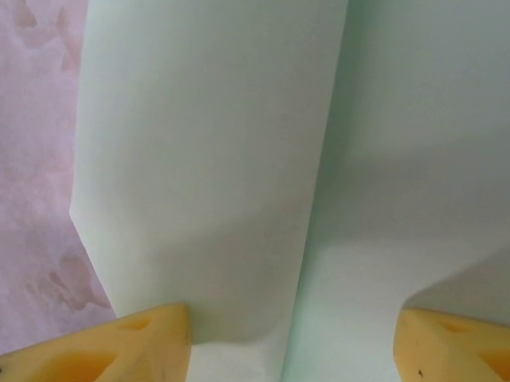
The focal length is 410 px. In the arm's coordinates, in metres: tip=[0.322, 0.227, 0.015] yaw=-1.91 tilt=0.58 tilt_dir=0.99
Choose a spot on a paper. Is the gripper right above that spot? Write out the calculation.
Paper: pixel (216, 15)
Going straight down, the gripper lands at: (316, 305)
Gap right in the image ≈ -0.021 m
Gap up in the image ≈ 0.066 m
Image right, in the arm's axes = (cos(yaw), sin(yaw)) = (cos(-1.91), sin(-1.91)) = (-0.333, -0.943)
Image up, in the arm's axes = (-sin(yaw), cos(yaw)) = (0.943, -0.333)
Move = gap right × image right + gap up × image up = -0.021 × (-0.333, -0.943) + 0.066 × (0.943, -0.333) = (0.069, -0.002) m
New position = tip + move = (0.322, 0.227) + (0.069, -0.002) = (0.391, 0.225) m
Distance to move = √(0.069² + (-0.002)²) = 0.069 m
Lined up (within 0.02 m)? 0.069 ≥ 0.02, so no
